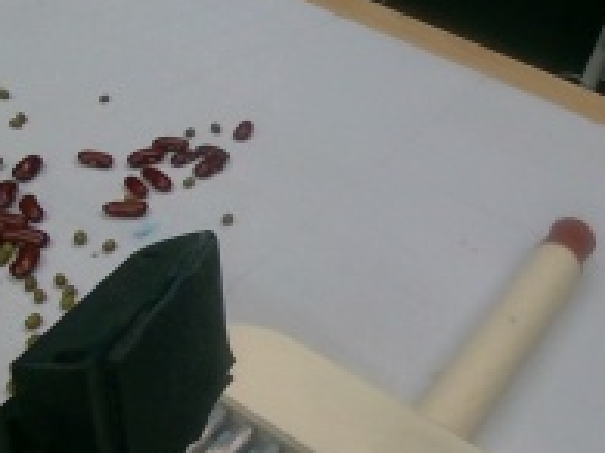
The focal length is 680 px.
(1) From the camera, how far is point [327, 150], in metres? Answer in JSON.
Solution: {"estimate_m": 0.352}
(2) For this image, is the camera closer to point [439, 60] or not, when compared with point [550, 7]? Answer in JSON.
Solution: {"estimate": true}
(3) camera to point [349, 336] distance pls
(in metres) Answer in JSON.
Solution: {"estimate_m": 0.251}
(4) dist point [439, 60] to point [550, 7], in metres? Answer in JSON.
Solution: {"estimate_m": 1.412}
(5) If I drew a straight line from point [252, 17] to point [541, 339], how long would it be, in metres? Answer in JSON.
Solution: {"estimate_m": 0.313}
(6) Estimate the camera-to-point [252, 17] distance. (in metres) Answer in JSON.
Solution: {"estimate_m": 0.474}
